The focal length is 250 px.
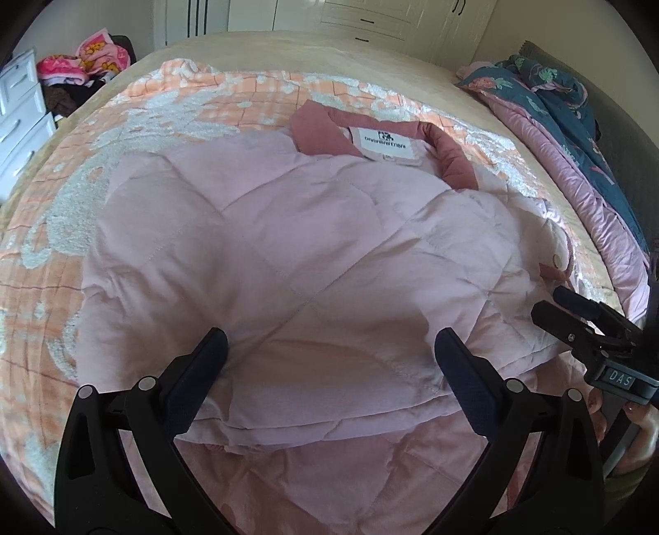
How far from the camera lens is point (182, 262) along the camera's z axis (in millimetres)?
109

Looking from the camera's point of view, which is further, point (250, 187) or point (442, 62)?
point (442, 62)

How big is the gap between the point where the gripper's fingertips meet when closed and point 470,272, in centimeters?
8.8

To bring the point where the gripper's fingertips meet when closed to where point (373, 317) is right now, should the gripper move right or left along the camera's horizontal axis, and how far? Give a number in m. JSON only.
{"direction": "right", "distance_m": 0.020}

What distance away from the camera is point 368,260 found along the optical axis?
0.406 ft

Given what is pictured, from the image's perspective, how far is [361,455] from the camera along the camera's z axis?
110mm

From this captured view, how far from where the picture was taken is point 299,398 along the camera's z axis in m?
0.09

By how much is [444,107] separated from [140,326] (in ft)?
2.48

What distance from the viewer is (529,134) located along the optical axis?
59.4 cm

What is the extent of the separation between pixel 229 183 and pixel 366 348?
116mm

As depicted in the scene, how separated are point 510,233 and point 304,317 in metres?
0.17

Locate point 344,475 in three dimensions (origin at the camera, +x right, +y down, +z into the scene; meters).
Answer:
(0.008, 0.116, 0.102)

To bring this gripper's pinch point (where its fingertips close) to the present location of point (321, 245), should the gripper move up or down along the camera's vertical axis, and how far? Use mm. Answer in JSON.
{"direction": "up", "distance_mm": 43}

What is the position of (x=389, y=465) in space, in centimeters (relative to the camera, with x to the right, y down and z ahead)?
(3.5, 11.8, 10.9)

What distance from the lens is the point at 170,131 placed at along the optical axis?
0.26 metres

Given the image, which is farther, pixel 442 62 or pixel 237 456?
pixel 442 62

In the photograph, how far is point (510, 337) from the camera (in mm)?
119

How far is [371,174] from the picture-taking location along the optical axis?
0.16m

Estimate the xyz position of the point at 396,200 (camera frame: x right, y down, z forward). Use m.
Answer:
(0.041, -0.038, 0.149)

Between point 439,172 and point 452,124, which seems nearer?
point 439,172

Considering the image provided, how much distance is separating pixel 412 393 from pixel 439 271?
0.06 m

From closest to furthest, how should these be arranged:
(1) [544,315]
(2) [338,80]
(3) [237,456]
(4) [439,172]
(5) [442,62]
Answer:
(3) [237,456]
(1) [544,315]
(4) [439,172]
(2) [338,80]
(5) [442,62]

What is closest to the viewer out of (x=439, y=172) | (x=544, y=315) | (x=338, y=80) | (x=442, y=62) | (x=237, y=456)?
(x=237, y=456)

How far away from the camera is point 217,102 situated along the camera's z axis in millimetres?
316

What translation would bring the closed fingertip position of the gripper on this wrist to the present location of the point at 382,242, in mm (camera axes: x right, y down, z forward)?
(28, -45, 0)

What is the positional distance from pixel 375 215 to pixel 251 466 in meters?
0.15

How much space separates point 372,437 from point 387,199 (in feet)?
0.47
